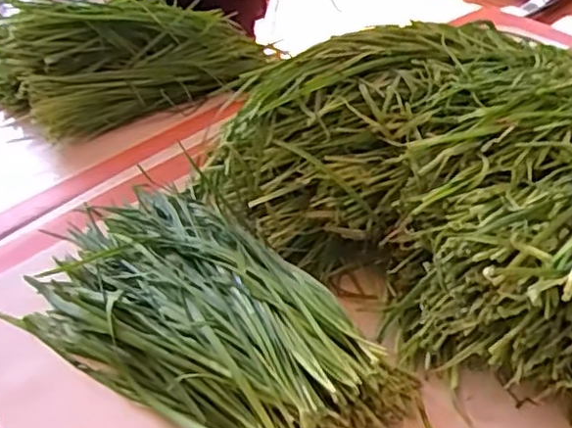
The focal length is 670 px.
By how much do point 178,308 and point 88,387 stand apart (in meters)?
0.085

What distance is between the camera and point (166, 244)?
1.812 ft

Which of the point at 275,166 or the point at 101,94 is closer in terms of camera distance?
the point at 275,166

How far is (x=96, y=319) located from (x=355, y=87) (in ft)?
0.912

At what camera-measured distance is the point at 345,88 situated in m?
0.557

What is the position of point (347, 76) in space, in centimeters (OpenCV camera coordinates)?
(5.1, -11.5, 56.5)

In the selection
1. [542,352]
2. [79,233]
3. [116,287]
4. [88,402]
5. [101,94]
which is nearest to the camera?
[542,352]

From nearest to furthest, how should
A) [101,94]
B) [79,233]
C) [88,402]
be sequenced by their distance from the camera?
[88,402]
[79,233]
[101,94]

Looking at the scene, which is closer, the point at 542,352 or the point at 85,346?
the point at 542,352

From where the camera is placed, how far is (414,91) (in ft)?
1.844

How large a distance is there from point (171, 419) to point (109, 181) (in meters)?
0.285

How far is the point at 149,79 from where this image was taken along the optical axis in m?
0.746

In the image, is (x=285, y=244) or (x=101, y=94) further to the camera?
(x=101, y=94)

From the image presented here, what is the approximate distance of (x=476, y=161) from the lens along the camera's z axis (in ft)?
1.629

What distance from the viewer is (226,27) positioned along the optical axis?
86.1 centimetres

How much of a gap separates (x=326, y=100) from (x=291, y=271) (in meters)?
0.148

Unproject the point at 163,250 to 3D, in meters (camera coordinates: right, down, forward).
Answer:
(-0.100, 0.029, 0.549)

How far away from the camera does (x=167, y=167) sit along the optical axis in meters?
0.667

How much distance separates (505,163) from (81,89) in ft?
1.500

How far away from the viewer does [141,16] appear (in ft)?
2.619

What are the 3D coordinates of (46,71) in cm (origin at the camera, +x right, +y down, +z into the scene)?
(-26.0, -15.5, 73.2)

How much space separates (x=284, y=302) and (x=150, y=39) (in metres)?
0.451

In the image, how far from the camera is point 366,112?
549mm
